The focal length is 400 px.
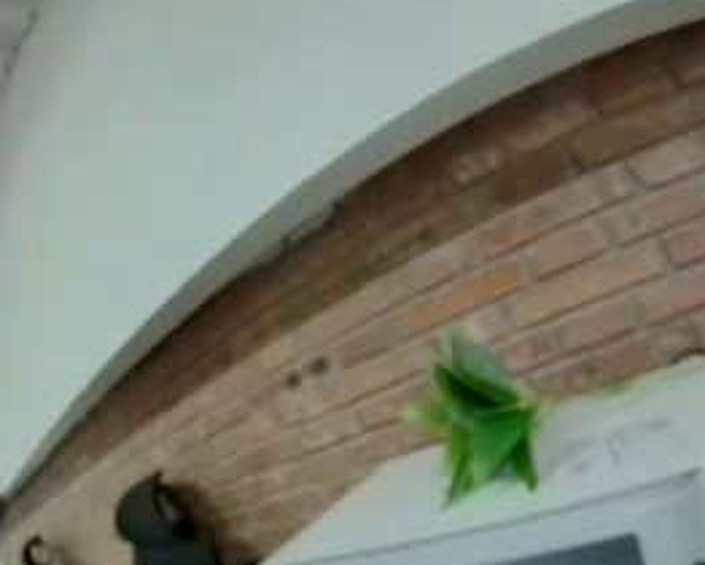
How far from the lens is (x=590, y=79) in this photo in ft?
1.747

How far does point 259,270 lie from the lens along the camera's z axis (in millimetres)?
805

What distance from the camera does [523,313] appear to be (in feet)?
1.815

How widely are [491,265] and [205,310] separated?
1.969 feet

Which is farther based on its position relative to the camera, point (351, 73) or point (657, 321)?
point (351, 73)

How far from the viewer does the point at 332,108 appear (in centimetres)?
57.9

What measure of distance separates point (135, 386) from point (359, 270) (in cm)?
74.3

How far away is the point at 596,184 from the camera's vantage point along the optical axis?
0.520 meters

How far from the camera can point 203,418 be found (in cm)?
89.4

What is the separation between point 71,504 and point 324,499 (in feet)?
4.535

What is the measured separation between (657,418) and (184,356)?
0.927 metres

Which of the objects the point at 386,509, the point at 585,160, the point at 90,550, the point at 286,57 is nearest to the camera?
the point at 386,509

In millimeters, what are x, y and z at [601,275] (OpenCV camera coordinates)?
(333, -27, 504)

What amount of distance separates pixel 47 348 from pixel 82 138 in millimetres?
575

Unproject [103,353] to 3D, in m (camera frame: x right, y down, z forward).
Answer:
(-0.574, 0.130, 0.880)

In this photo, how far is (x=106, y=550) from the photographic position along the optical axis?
123.7cm

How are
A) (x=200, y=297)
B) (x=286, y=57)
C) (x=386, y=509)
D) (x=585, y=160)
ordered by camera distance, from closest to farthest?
(x=386, y=509), (x=585, y=160), (x=286, y=57), (x=200, y=297)

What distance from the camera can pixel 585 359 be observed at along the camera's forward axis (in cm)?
50.2

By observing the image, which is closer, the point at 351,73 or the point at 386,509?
the point at 386,509

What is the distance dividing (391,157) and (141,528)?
3.231 feet

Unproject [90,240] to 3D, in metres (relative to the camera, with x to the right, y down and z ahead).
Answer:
(-0.601, -0.126, 0.916)

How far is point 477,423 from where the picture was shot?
275 millimetres

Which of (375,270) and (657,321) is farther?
(375,270)
